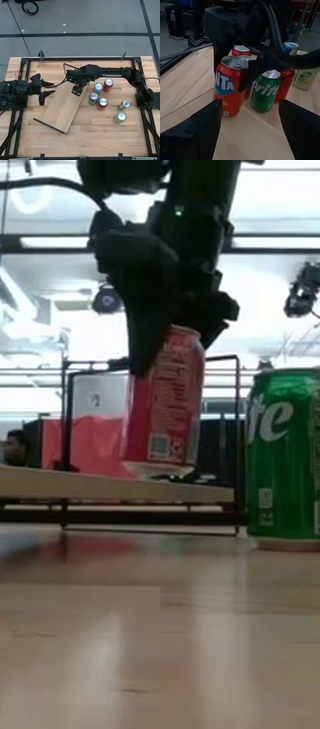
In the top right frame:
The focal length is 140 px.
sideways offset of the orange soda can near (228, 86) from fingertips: Left by 30 millimeters
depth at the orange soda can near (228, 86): 276 millimeters
